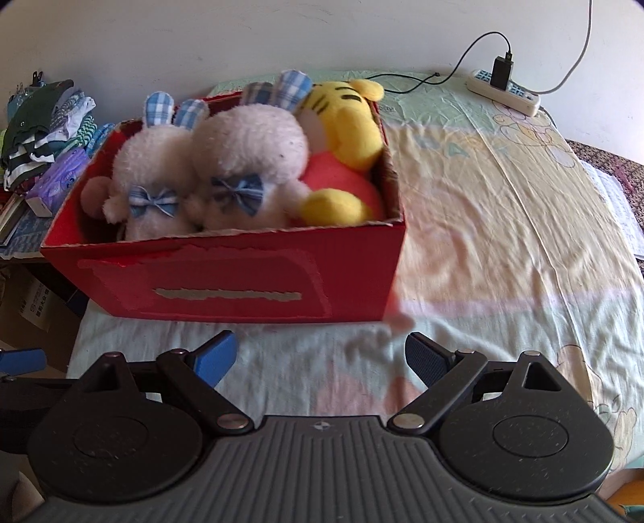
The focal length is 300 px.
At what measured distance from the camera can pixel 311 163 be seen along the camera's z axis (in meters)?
0.208

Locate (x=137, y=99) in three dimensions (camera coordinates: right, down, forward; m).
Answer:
(-0.503, -0.441, 0.619)

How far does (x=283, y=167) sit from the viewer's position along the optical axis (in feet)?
0.592

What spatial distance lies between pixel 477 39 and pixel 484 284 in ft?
1.934

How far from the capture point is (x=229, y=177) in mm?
182

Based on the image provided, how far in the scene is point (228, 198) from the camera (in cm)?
19.1

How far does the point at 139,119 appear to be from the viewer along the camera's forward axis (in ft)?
0.888

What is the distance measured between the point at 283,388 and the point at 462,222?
0.851 feet

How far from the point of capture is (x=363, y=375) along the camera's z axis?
0.235 metres

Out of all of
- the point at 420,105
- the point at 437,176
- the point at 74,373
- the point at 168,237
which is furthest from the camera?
the point at 420,105

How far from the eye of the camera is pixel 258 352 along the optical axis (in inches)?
9.87

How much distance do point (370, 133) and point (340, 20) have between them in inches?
20.18

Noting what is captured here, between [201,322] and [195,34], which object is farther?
[195,34]

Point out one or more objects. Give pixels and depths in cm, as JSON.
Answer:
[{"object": "power strip", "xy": [505, 95], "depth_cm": 46.6}, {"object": "yellow tiger", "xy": [346, 132], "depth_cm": 19.4}]

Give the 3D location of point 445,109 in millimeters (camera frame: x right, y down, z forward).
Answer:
(223, -277, 466)

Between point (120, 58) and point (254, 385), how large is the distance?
2.686ft

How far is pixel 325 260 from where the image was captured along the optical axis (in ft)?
0.593

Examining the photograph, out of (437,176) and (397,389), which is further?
(437,176)
